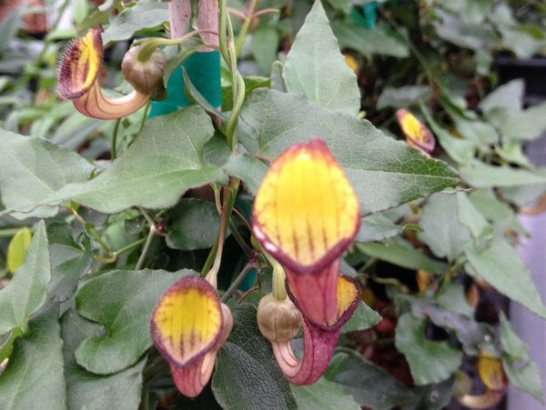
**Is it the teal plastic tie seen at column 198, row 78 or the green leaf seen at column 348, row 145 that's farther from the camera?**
The teal plastic tie

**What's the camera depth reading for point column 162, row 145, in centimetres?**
19.5 cm

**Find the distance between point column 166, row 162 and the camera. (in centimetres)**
19.1 cm

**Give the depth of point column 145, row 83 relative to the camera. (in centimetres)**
20.7 cm

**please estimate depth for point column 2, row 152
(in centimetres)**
21.4 cm

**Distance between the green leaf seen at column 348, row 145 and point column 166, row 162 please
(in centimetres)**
4.0 cm

